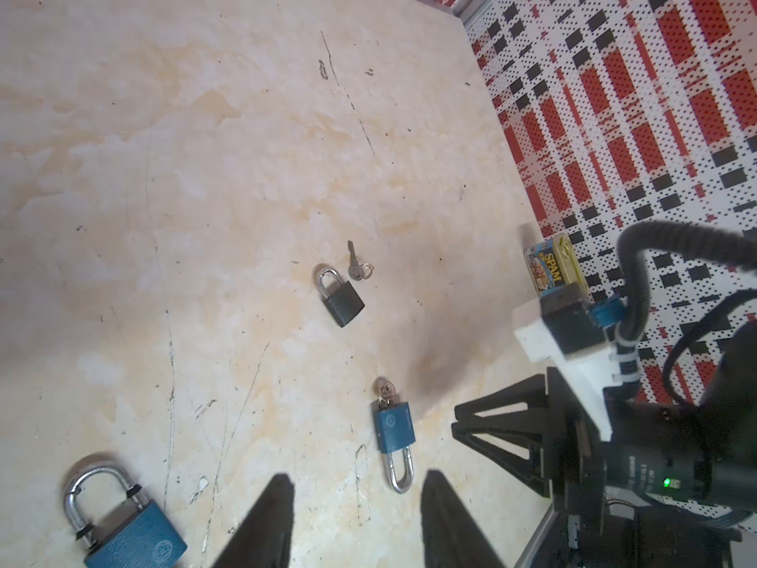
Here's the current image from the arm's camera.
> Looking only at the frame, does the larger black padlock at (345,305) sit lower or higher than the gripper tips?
Higher.
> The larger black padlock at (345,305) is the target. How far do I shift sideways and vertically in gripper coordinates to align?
Left 0.7 cm / down 5.5 cm.
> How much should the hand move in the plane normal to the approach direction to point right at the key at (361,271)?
Right 0.9 cm / down 4.2 cm.
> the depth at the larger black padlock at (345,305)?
30.7 cm.
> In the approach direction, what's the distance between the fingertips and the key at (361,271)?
25.4 cm.
